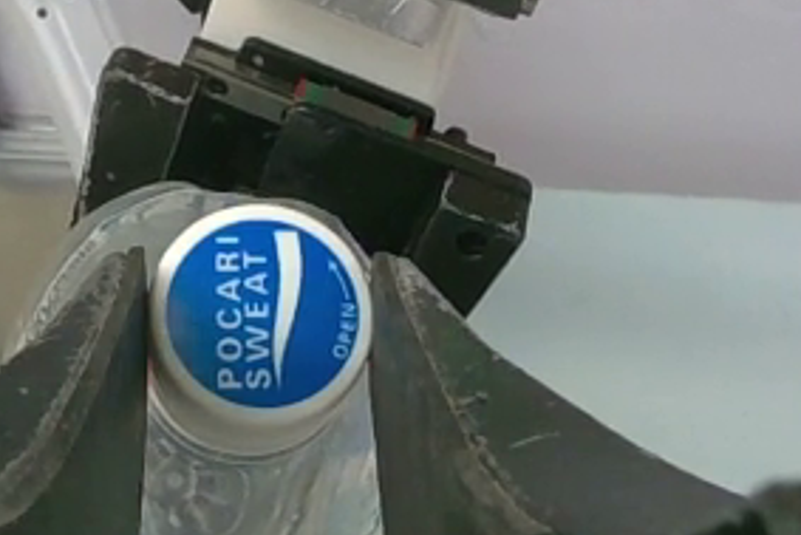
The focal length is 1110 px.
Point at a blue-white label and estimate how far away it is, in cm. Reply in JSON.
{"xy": [264, 304], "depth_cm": 14.1}
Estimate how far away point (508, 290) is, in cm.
79.2
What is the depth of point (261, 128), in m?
0.273
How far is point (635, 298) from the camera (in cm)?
77.6
